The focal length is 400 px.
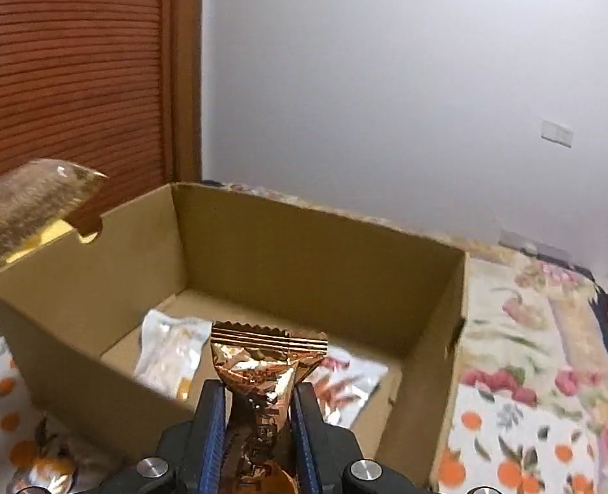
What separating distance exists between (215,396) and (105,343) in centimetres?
29.2

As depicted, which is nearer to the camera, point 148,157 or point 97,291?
point 97,291

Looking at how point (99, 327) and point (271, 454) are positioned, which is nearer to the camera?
point (271, 454)

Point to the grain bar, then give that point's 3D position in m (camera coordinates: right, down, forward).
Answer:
(32, 215), at (-0.121, -0.017, 0.150)

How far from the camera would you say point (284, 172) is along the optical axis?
225.9cm

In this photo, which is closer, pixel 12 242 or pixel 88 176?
pixel 12 242

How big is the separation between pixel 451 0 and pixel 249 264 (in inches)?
72.28

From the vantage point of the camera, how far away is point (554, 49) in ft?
4.77

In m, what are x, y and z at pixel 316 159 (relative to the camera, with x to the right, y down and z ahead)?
(0.071, -0.479, 2.156)

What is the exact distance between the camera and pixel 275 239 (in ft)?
1.26

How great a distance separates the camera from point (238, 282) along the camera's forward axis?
0.42m

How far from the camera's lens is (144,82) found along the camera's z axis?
3.586 feet

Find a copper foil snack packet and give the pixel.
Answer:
(263, 384)

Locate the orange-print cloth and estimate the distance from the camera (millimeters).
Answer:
(513,469), 255 millimeters

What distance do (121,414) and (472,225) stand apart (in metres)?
2.04

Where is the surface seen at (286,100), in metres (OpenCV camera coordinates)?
(-0.082, -0.798, 2.081)

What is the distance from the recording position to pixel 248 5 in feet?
6.27

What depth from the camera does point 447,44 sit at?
1660mm

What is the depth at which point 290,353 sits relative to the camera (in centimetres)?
11.9

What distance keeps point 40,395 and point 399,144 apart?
1950 mm
